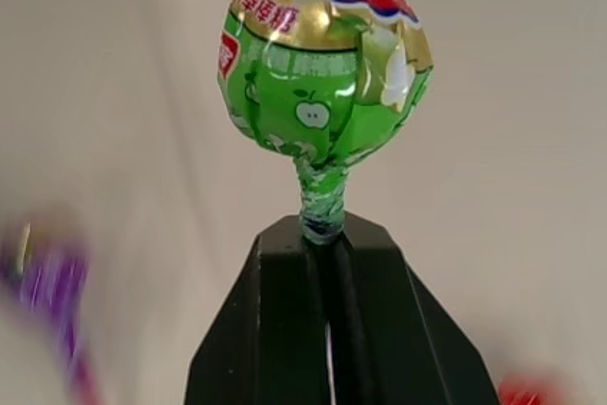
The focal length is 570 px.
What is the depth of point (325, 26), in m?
0.072
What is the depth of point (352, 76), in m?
0.072
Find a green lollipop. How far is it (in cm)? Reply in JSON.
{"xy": [327, 80], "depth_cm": 7.2}
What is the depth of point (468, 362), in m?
0.066
